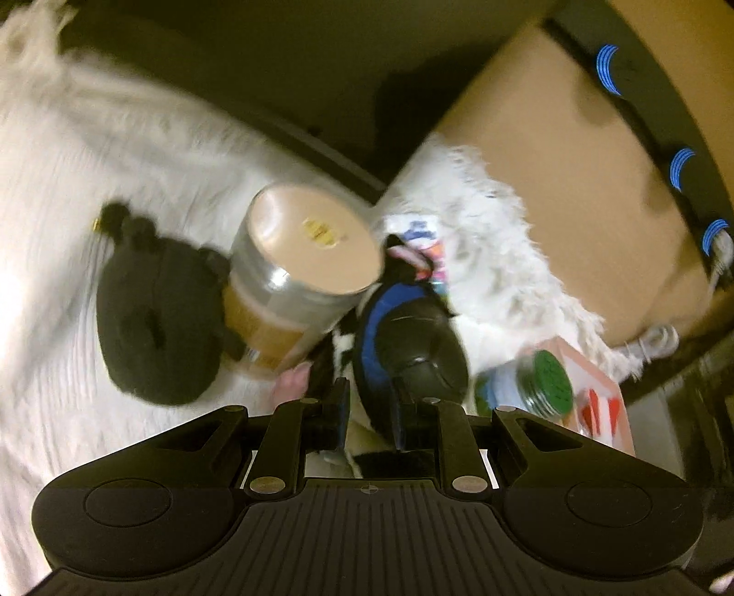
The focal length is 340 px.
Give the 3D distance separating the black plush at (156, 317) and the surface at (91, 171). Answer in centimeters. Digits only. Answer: 14.2
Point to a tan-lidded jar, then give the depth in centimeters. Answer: (308, 239), 16.6 centimetres
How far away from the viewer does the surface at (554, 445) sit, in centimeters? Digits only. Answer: 6.8
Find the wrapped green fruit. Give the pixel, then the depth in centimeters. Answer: no wrapped green fruit visible
